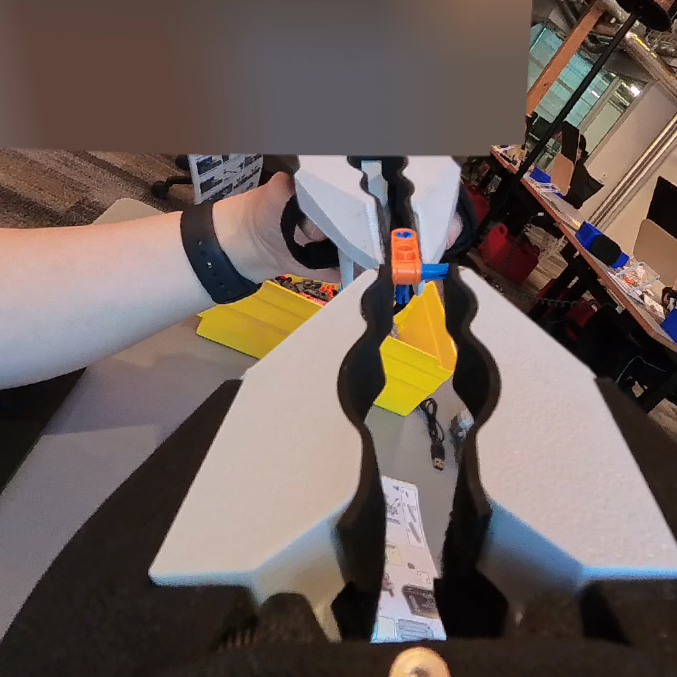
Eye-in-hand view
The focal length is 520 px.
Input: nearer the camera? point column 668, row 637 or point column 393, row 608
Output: point column 668, row 637
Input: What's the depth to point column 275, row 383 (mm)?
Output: 98
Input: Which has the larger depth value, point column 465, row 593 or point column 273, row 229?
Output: point column 465, row 593
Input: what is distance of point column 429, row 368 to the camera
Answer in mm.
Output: 594
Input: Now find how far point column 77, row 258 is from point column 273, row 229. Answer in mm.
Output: 121
